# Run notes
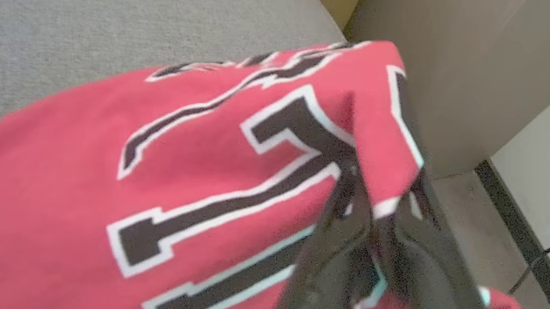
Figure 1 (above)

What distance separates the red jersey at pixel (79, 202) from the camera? Roughly 14.6 cm.
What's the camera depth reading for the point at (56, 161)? Roughly 15.7 cm.
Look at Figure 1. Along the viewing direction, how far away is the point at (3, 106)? Roughly 23.0 cm.
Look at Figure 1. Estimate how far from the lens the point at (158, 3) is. Roughly 30.7 cm.
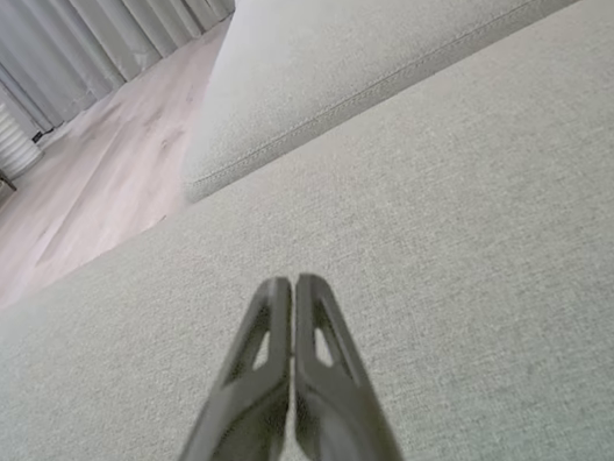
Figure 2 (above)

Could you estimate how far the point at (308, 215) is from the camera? Roughly 35.9 cm.
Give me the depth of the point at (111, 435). Roughly 29.7 cm.
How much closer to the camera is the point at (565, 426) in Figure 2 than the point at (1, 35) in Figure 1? 6.9 cm.
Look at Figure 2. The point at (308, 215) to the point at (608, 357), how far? Roughly 20.0 cm.
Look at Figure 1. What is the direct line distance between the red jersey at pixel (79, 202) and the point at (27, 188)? Roughly 2.3 cm.
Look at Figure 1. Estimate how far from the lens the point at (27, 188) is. Roughly 15.7 cm.
